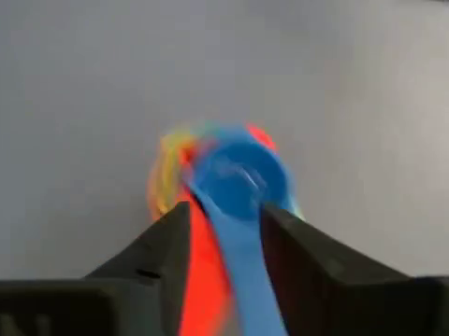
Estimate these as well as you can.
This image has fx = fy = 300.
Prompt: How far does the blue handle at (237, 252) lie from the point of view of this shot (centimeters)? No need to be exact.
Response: It's roughly 14 cm from the lens.

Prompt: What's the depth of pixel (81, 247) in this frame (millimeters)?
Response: Maybe 194 mm.

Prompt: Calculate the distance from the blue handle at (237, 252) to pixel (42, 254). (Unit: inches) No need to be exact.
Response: I'd say 5 in.

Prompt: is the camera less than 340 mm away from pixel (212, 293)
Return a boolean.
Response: True

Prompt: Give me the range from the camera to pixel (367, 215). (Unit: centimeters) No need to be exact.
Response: Pixel (367, 215) sits about 27 cm away.

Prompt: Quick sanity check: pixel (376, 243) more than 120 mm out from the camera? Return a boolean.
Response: True

